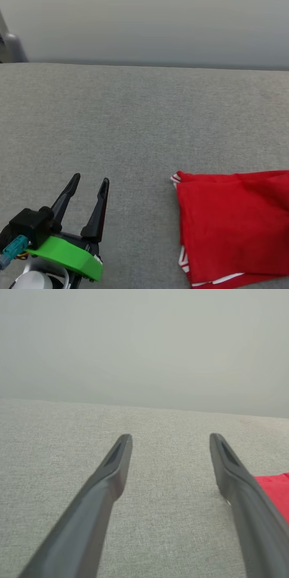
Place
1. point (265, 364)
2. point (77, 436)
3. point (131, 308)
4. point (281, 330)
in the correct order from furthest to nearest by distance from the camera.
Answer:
point (265, 364) → point (281, 330) → point (131, 308) → point (77, 436)

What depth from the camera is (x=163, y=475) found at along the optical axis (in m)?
0.271

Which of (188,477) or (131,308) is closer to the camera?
(188,477)

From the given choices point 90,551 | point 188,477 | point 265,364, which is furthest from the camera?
point 265,364

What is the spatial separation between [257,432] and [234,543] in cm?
29.7

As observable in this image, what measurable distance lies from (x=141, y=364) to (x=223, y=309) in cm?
29.1

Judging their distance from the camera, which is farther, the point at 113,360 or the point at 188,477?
the point at 113,360

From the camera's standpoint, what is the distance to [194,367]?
64.4 cm

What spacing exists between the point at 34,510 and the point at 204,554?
179 mm

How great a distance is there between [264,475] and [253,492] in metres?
0.278

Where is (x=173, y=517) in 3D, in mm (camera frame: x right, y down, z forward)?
(32, 95, 222)

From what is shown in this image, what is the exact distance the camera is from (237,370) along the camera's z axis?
66.2 cm

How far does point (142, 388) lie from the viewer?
2.211ft

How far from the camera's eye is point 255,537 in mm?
58

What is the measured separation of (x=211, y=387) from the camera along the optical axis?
69.2 cm

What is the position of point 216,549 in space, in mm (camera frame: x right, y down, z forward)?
(75, 122, 200)

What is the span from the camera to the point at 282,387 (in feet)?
2.366

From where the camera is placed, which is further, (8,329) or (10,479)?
(8,329)

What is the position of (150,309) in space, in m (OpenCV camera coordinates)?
(0.016, -0.348, 0.533)

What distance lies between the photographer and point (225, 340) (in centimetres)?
59.8

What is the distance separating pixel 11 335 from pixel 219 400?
691mm

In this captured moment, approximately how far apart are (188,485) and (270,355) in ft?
2.092

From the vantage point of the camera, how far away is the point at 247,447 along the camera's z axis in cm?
35.7
